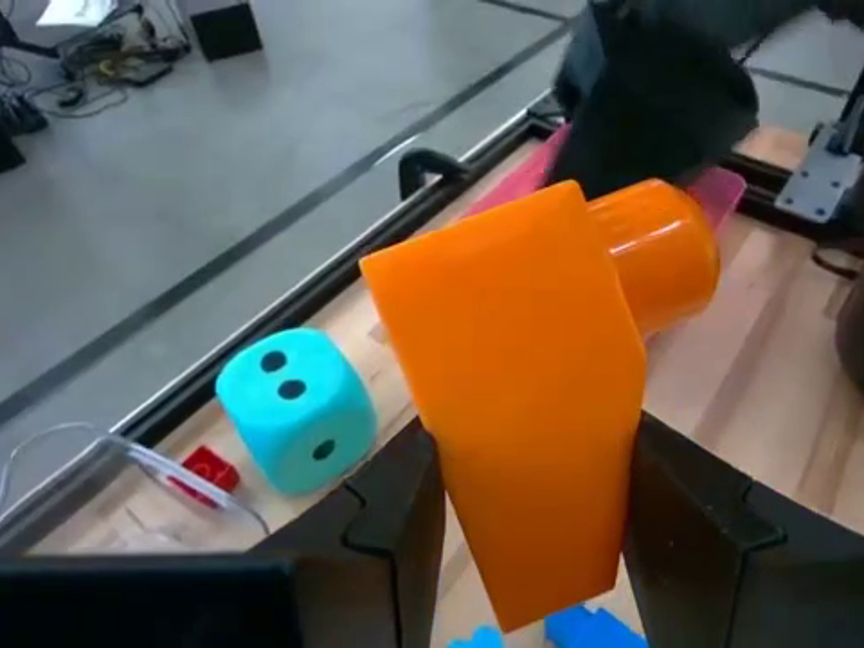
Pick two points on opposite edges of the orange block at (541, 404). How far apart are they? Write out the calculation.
Actual span ≈ 6.9 cm
Endpoints: (468, 217), (613, 586)
Span in the image = √((613 - 468)² + (586 - 217)²) = 396 px
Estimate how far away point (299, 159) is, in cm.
229.8
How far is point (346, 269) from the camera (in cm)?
53.2
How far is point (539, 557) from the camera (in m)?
0.100
